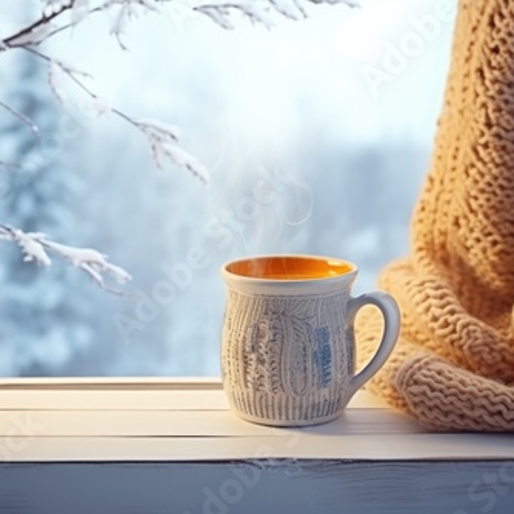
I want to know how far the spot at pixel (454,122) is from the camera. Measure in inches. 38.2 in.
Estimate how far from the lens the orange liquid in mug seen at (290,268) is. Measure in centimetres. 98.3 cm.
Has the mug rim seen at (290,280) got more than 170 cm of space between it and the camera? No.
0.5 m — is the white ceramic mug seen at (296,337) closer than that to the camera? No.
